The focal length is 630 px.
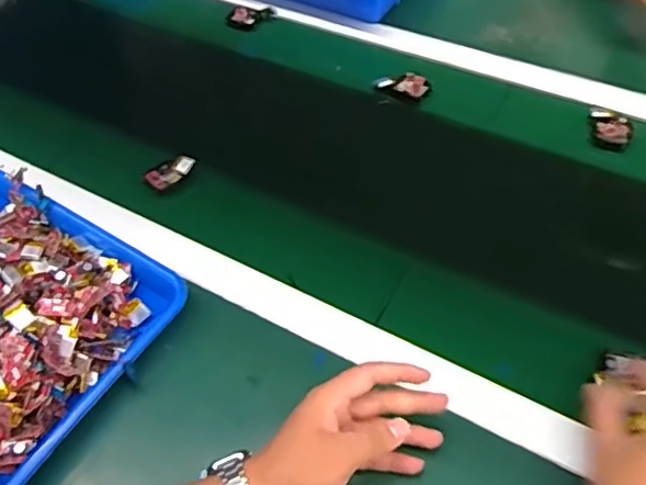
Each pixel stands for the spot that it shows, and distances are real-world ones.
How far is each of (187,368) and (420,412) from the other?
207mm

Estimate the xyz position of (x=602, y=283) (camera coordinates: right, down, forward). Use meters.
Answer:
(0.475, 0.071, 1.147)

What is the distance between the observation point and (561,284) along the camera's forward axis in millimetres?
1176

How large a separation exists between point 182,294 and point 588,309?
2.796 feet

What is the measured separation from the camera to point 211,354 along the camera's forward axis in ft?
1.832

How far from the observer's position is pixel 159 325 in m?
0.529

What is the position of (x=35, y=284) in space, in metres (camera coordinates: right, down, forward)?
(-0.247, 0.036, 0.512)

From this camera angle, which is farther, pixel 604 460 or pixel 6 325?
pixel 6 325

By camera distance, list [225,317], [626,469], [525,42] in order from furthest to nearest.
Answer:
[525,42] > [225,317] > [626,469]

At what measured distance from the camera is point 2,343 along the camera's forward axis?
0.485 meters

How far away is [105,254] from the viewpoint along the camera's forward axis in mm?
586

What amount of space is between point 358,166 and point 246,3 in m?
0.289

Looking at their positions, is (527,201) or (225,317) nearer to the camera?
(225,317)

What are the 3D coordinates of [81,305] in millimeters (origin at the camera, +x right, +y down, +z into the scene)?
(-209, 55, 520)

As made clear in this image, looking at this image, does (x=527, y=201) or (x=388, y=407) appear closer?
(x=388, y=407)

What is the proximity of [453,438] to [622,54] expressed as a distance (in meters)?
0.610

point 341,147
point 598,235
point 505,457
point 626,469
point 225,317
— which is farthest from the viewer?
point 598,235

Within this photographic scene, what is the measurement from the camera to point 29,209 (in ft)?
1.932

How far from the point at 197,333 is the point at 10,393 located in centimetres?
16.3

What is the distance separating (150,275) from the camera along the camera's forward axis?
557 millimetres

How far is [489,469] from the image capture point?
0.478m

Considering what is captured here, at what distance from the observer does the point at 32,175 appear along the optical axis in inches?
24.99

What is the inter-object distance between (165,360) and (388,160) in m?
0.547
